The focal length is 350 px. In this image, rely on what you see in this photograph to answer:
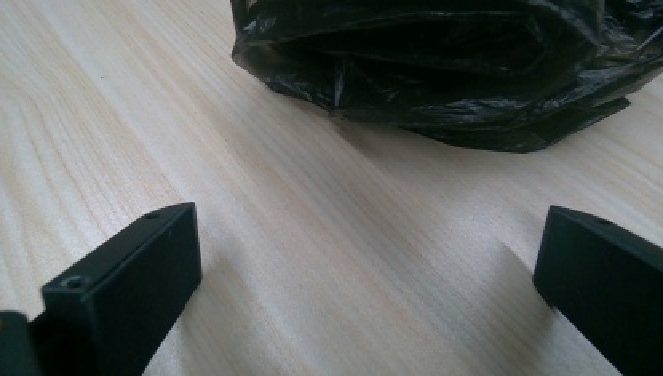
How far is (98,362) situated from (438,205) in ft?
0.30

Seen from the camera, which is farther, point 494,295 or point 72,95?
point 72,95

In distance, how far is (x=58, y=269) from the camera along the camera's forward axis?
98mm

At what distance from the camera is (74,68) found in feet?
0.44

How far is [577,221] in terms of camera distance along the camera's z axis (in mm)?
70

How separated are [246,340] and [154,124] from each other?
3.17 inches

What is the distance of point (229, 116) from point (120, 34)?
66 mm

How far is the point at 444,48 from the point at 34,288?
125mm

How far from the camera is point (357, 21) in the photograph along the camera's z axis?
7.7 centimetres

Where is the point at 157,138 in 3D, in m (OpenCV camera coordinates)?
(-0.060, -0.017, 0.119)

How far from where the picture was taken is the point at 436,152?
11.7 centimetres

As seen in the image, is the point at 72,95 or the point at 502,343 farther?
the point at 72,95

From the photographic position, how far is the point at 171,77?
13.2 cm

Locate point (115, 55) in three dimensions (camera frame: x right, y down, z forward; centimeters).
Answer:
(-8.6, -5.3, 13.7)

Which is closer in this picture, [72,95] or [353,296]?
[353,296]

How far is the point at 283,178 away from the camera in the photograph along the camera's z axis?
0.11m

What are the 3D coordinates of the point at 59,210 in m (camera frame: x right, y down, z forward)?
(-0.084, 0.007, 0.106)

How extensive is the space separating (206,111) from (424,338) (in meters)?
0.10

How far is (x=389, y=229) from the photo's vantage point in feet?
0.34

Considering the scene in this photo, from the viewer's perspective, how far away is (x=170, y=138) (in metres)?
0.12

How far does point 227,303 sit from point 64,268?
1.91 inches
